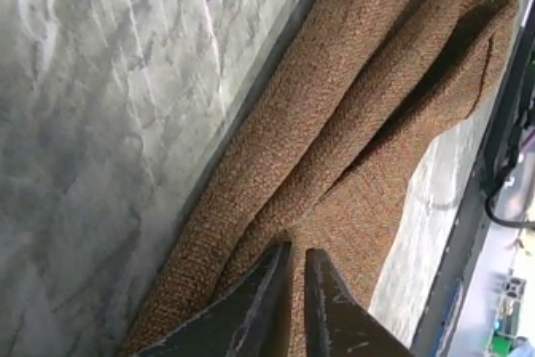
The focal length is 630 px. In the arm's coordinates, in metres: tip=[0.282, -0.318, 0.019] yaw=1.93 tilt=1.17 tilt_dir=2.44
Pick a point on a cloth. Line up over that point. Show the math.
Cloth: at (400, 50)
Spot straight below the gripper: (293, 259)
Gap right in the image ≈ 0.037 m
Gap up in the image ≈ 0.045 m
Image right, in the arm's axes = (cos(yaw), sin(yaw)) = (cos(1.93), sin(1.93)) = (-0.352, 0.936)
Image up, in the arm's axes = (-sin(yaw), cos(yaw)) = (-0.936, -0.352)
Move = gap right × image right + gap up × image up = 0.037 × (-0.352, 0.936) + 0.045 × (-0.936, -0.352) = (-0.055, 0.019) m
Target = tip + move = (0.282, -0.318) + (-0.055, 0.019) = (0.227, -0.299) m
Length of the move = √((-0.055)² + 0.019²) = 0.058 m
Lined up already (within 0.02 m)? 0.058 ≥ 0.02, so no
